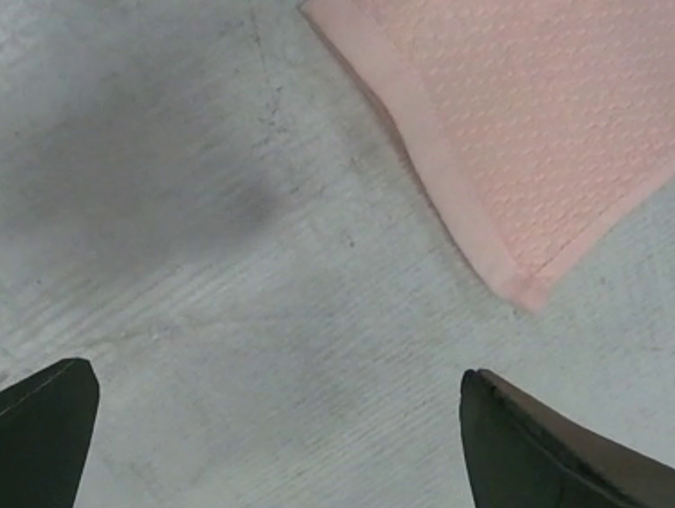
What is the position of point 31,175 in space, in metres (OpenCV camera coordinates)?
(-0.083, -0.021, 0.188)

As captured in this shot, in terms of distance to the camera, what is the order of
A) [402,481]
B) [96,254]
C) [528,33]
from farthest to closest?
[402,481] → [528,33] → [96,254]

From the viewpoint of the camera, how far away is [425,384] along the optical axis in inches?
10.04

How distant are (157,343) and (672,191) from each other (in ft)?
0.63

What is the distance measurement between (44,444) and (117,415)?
10.4 centimetres

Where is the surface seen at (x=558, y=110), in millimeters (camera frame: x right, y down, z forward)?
(72, -46, 238)

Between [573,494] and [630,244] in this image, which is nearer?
[573,494]

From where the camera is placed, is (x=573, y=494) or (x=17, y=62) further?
(x=17, y=62)

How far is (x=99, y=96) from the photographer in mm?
189

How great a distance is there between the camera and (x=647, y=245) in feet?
0.89

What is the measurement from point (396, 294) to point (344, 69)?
0.247 ft

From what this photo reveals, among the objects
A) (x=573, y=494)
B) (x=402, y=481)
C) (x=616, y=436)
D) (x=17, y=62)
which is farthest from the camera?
(x=616, y=436)

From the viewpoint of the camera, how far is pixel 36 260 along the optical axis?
0.20 metres

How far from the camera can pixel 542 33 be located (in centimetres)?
22.7

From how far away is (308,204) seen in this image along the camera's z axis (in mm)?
218

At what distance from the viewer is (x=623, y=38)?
0.774ft

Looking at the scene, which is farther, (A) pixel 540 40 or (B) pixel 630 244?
(B) pixel 630 244

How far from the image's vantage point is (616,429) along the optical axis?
0.30 meters

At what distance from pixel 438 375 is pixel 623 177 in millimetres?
95

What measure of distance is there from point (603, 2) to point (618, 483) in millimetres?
186

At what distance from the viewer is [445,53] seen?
219 millimetres

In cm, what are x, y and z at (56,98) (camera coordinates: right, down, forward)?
(-7.4, -4.1, 18.5)

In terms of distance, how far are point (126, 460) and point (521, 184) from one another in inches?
6.25
